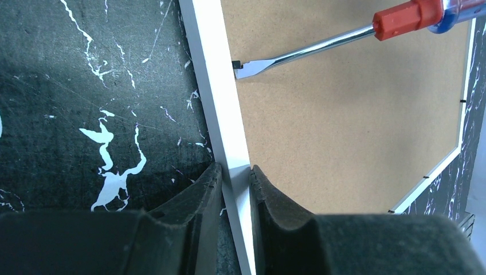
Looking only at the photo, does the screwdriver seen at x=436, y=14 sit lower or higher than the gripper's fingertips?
Higher.

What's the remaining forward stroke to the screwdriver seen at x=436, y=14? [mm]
33 mm.

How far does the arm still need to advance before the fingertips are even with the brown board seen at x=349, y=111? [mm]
71 mm.

